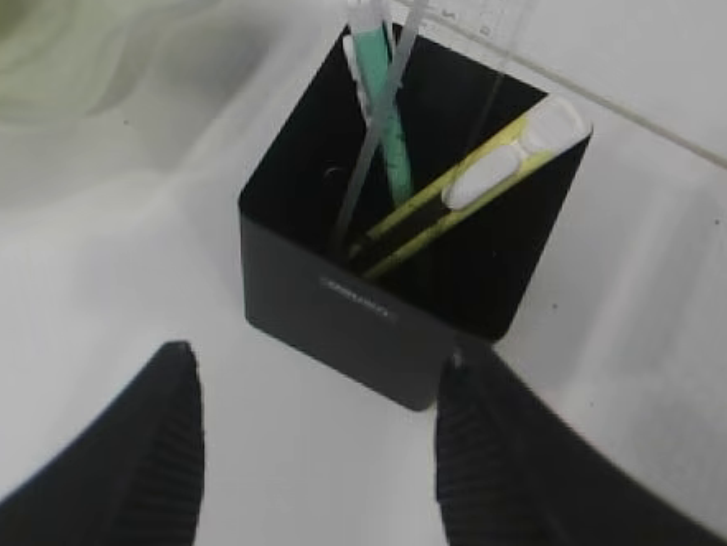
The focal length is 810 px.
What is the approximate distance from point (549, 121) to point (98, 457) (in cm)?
16.5

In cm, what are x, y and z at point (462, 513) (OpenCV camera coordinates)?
(1.3, 3.1, 11.0)

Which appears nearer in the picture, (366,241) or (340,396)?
(366,241)

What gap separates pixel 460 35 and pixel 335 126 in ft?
0.17

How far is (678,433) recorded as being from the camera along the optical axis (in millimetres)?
301

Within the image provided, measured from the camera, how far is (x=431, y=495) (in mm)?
285

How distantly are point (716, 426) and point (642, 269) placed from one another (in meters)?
0.06

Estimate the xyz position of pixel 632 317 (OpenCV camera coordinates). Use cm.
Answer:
(10.1, 1.6, 31.3)

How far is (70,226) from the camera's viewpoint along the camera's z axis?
0.994 feet

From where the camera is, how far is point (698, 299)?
319 millimetres

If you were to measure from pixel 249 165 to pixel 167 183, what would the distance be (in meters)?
0.03

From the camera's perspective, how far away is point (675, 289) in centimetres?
31.9

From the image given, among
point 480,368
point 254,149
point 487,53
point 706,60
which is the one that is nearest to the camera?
point 480,368

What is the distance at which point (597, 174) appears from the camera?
333 millimetres

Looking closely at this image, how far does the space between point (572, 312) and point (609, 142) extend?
3.05 inches

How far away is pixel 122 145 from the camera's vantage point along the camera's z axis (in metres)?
0.32

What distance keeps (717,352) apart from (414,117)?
15.7cm

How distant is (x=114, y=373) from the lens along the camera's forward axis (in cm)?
28.7

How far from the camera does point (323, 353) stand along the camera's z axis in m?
0.28

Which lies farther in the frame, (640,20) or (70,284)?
(640,20)

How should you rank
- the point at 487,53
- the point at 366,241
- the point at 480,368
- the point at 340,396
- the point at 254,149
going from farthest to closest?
1. the point at 254,149
2. the point at 340,396
3. the point at 366,241
4. the point at 487,53
5. the point at 480,368

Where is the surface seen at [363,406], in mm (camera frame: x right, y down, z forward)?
(0, 47, 292)

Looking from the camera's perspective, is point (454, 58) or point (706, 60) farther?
point (706, 60)
